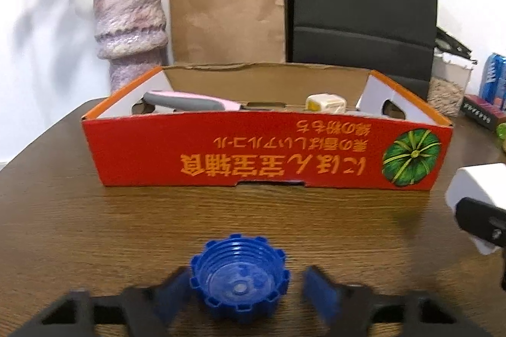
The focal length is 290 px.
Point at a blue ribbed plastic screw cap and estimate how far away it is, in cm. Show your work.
Location: (239, 275)
Edge pixels: (192, 273), (288, 283)
Span in the image = sqrt((288 - 192)**2 + (283 - 273)**2) = 97 px
Real span ~ 5.0 cm
Distance from the camera = focal length * real span / span in the image = 290 * 5.0 / 97 = 14.9 cm
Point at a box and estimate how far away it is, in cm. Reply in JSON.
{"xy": [375, 150], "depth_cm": 21.4}
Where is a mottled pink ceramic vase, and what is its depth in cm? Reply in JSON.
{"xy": [131, 36], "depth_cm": 37.4}
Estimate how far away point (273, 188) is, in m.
0.242
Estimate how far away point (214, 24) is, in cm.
41.1
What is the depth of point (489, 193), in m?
0.110
